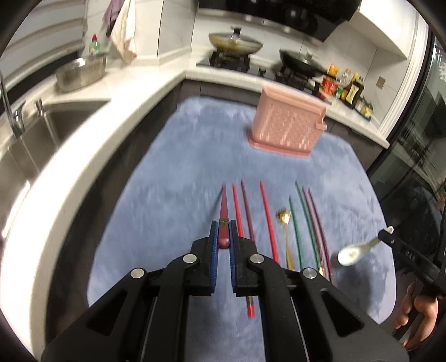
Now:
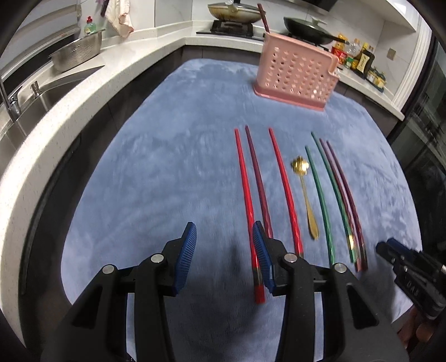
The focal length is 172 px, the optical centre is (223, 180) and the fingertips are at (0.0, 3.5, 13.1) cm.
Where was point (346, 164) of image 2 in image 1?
[323, 209]
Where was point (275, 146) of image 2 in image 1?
[264, 199]
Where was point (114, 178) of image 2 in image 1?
[134, 223]
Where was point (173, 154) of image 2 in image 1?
[183, 206]
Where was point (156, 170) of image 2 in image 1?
[171, 219]
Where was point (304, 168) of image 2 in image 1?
[286, 220]
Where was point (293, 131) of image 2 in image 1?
[280, 182]
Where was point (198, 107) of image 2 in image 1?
[201, 158]
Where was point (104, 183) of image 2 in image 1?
[125, 227]
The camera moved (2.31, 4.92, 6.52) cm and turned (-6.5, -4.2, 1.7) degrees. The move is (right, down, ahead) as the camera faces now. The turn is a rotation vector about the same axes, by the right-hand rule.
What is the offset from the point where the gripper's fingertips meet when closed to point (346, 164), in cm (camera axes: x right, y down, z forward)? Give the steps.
In image 1: (323, 209)
Lens distortion: too large to triangulate
Depth ≈ 25.7 cm
Right of the camera ≈ 22.7 cm
Down from the camera ≈ -2.9 cm
Offset = (right, down, depth) - fingertips = (22.7, -2.9, 25.7) - (0.0, 3.5, 13.1) = (22.7, -6.4, 12.6) cm
Between the fingers? no
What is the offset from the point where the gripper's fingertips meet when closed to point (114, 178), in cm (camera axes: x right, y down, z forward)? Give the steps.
In image 1: (134, 223)
Lens distortion: too large to triangulate
Depth ≈ 19.8 cm
Right of the camera ≈ -14.7 cm
Down from the camera ≈ -0.3 cm
Offset = (right, down, depth) - fingertips = (-14.7, -0.3, 19.8) - (0.0, 3.5, 13.1) = (-14.7, -3.8, 6.7) cm
Between the fingers? no
